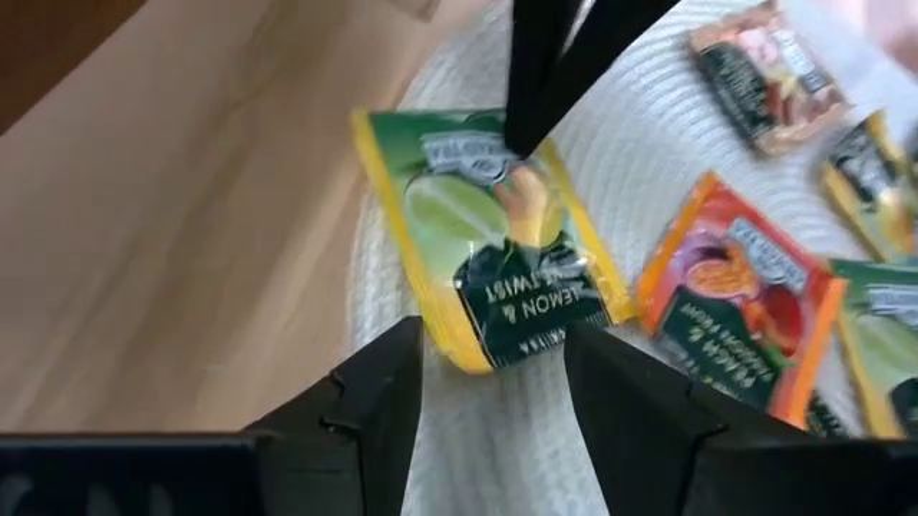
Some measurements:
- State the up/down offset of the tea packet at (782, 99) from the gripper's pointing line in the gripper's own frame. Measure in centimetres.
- up 5.3 cm
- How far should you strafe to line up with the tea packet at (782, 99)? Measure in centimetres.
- right 12.9 cm
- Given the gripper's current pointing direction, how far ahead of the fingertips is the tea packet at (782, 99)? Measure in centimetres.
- 11.6 cm
